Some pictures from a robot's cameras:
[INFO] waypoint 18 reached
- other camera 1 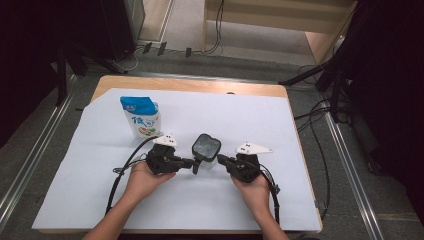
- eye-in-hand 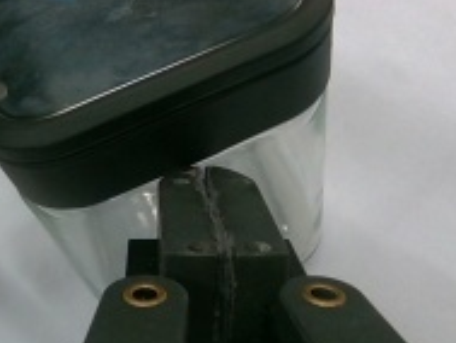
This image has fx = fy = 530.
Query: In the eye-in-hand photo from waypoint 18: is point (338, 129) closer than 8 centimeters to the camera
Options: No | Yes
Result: No
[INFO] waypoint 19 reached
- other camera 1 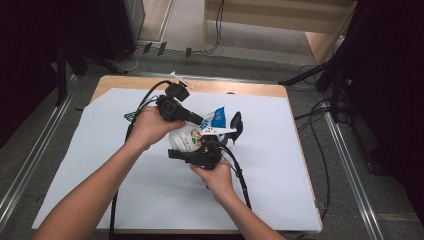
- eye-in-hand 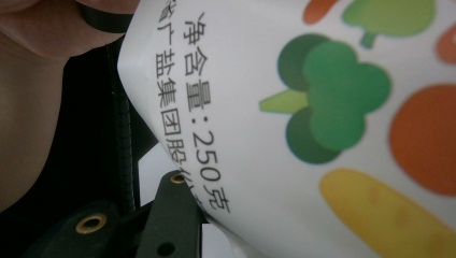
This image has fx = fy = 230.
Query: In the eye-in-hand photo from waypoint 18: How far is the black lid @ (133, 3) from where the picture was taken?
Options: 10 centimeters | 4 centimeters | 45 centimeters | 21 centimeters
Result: 10 centimeters
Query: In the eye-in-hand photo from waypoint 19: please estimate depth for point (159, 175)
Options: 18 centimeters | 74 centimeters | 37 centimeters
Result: 37 centimeters
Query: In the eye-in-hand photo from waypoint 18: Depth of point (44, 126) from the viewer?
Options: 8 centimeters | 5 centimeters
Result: 8 centimeters
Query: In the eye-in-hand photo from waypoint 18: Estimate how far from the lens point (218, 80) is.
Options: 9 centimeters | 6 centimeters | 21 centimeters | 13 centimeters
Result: 9 centimeters
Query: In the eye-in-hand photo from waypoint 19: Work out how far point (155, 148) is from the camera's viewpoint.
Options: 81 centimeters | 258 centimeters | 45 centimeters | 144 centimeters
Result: 45 centimeters
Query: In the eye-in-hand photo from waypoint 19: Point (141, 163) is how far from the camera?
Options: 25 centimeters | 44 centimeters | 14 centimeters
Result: 44 centimeters
